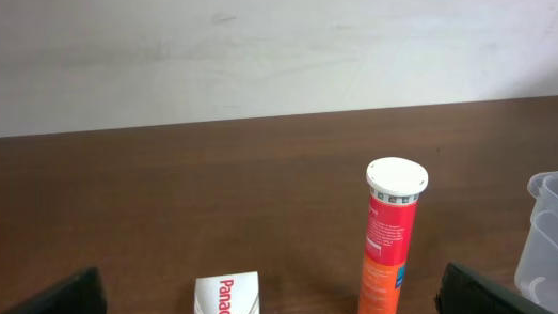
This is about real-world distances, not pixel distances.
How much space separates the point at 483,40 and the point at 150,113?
23.12 inches

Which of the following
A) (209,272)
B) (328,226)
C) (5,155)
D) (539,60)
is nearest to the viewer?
(209,272)

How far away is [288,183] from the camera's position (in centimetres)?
44.2

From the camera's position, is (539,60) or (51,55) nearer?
(51,55)

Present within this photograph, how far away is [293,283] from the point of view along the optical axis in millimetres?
303

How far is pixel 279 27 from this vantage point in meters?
0.56

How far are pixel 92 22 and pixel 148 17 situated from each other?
0.09m

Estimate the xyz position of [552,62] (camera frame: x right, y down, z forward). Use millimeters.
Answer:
(486, -168, 618)

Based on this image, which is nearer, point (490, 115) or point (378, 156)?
point (378, 156)

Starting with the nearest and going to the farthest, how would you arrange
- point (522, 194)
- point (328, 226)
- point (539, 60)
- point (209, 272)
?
point (209, 272) → point (328, 226) → point (522, 194) → point (539, 60)

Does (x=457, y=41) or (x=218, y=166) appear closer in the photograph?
(x=218, y=166)

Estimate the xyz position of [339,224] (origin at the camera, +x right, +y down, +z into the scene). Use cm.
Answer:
(6.4, 7.2, 36.8)

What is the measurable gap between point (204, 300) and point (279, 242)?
110 mm

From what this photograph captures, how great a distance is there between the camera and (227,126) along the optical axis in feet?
1.96

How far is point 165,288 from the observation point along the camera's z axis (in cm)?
30.5

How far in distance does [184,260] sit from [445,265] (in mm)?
244

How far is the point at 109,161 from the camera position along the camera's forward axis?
0.51m

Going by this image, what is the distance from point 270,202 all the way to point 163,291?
0.506 feet

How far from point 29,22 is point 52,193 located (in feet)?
0.92

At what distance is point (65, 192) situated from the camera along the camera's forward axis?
17.60 inches

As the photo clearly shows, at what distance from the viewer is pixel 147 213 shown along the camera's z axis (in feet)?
1.31

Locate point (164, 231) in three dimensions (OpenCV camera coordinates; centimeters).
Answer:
(-12.4, 8.1, 37.3)

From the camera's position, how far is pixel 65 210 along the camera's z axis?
412 millimetres
